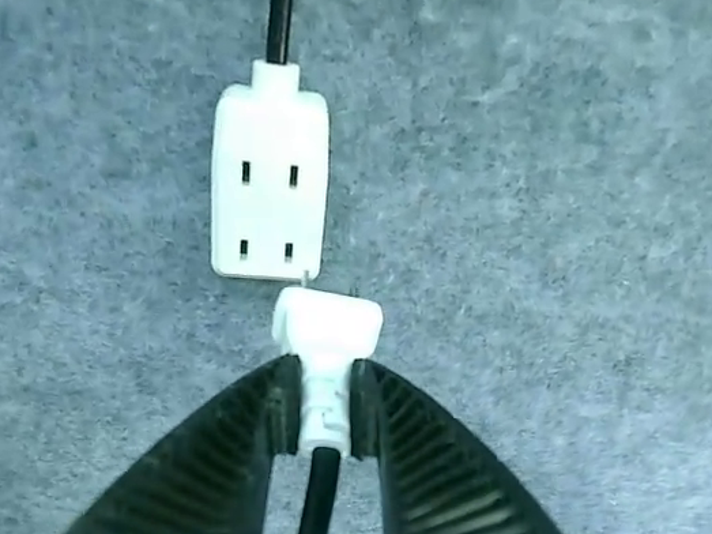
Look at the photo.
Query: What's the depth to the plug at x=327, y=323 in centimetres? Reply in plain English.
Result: Estimated at 13.9 centimeters.
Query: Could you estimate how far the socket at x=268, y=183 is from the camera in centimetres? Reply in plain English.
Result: Around 15.9 centimeters.
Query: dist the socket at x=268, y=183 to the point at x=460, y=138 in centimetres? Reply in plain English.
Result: About 5.5 centimeters, straight-line.
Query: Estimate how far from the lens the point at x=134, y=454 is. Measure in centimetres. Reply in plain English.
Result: I'd estimate 22.2 centimeters.
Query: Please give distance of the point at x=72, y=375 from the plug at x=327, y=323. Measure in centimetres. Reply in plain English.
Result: The distance is about 11.4 centimeters.
